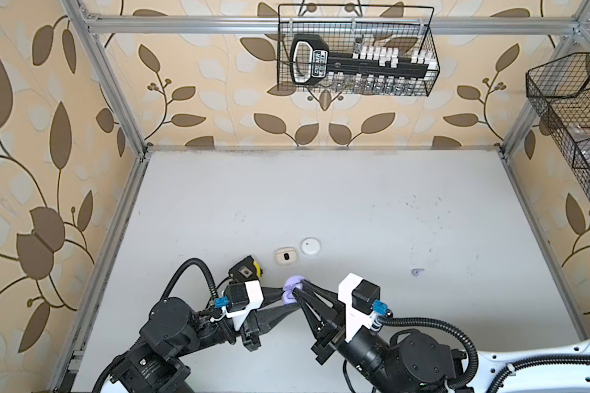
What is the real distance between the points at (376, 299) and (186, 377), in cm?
31.5
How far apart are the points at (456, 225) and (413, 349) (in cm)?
64.8
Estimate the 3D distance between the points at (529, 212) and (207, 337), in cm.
99.0
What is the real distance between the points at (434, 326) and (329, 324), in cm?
15.3
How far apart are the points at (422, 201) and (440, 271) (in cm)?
22.0
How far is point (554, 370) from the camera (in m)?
0.460
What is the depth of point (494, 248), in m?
0.997
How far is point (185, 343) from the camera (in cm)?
54.7
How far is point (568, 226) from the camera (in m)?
0.997
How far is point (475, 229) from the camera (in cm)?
103.7
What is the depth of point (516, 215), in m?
1.070
